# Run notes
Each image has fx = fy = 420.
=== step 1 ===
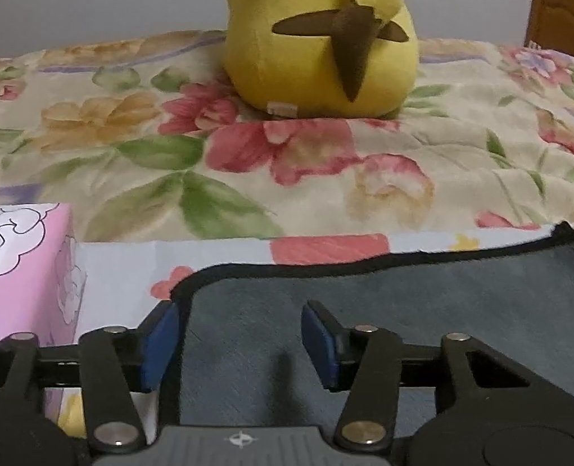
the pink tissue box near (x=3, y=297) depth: 13.3cm
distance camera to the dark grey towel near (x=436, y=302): 22.4cm
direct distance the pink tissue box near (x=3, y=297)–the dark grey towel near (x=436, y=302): 21.4cm
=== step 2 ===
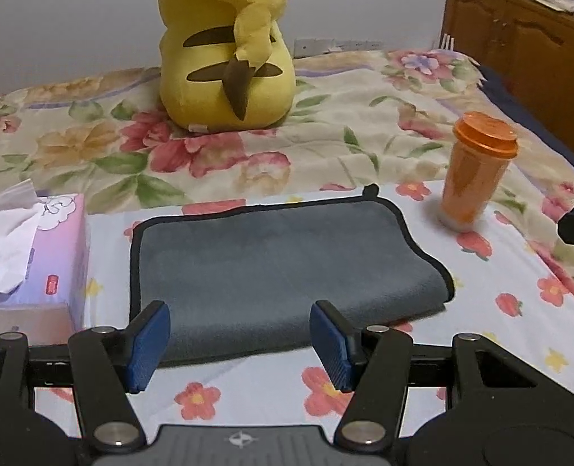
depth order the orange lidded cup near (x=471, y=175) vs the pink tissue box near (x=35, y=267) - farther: The orange lidded cup
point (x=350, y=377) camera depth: 9.9cm
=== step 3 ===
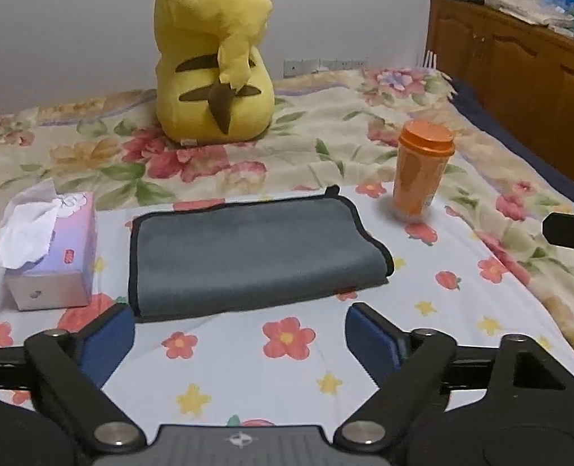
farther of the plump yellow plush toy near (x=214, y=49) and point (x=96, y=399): The plump yellow plush toy near (x=214, y=49)
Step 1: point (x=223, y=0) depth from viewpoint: 124.5cm
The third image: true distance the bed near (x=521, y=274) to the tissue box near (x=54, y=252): 60.9cm
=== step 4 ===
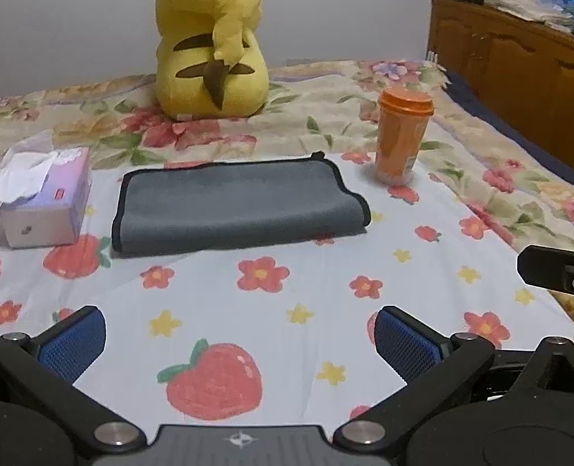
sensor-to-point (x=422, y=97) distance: 56.1cm
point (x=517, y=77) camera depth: 144.5cm
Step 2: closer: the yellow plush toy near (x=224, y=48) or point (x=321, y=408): Point (x=321, y=408)
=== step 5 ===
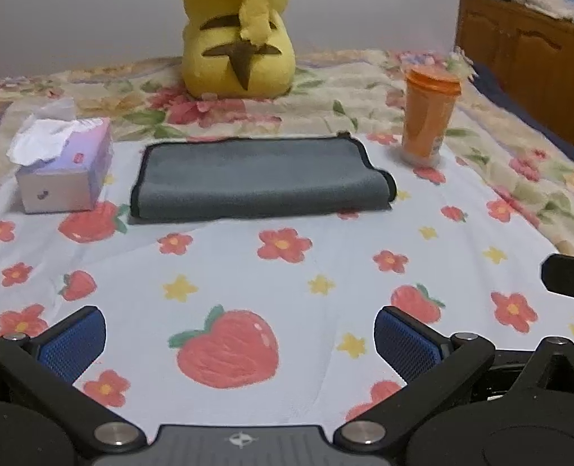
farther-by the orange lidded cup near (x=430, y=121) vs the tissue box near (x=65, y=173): 14.1cm
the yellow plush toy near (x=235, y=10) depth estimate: 72.8cm
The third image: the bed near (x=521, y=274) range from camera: 53.9cm
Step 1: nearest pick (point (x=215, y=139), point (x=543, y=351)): Point (x=543, y=351)
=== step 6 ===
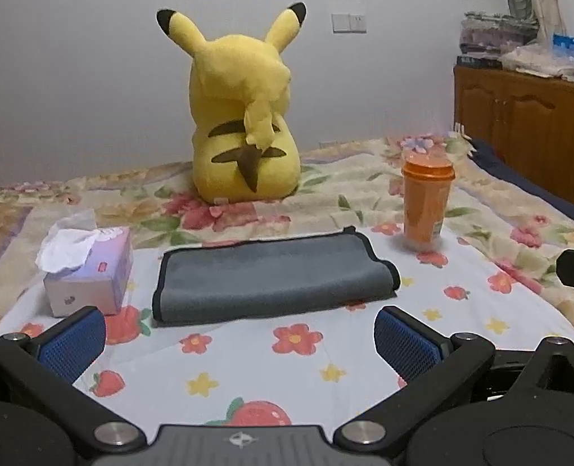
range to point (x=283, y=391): 37.8cm
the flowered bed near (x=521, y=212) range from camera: 80.8cm
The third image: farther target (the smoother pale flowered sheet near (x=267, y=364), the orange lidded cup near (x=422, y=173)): The orange lidded cup
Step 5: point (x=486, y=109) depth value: 91.6cm
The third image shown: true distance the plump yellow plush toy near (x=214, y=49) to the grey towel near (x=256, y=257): 42.7cm
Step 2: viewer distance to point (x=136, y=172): 58.3cm
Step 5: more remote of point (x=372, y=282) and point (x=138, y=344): Point (x=372, y=282)
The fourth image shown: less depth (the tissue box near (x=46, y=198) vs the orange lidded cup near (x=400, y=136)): The tissue box
